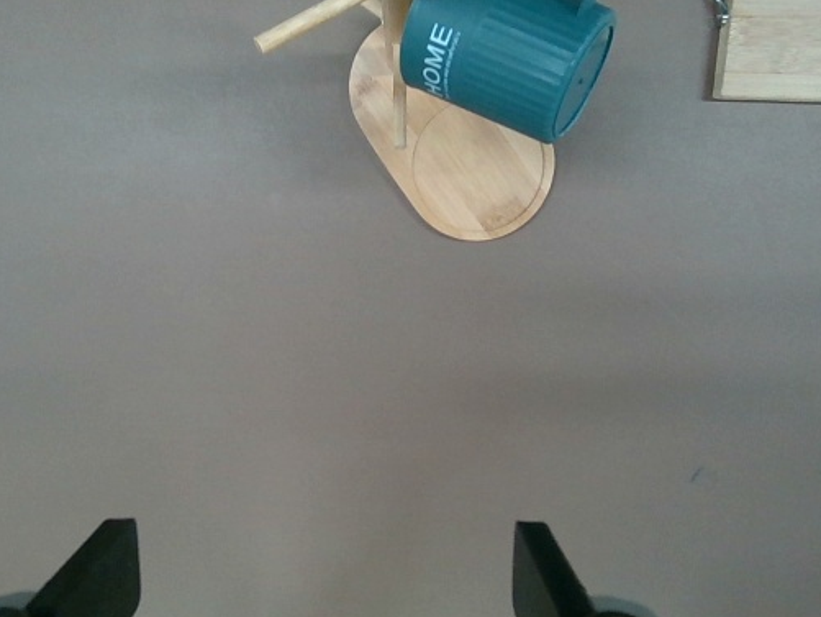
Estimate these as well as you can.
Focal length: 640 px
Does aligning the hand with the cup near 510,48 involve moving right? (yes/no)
yes
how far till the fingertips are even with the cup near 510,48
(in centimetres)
about 18.9 cm
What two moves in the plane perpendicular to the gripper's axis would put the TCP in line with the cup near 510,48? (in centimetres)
8.7 cm to the right, then 19.0 cm up
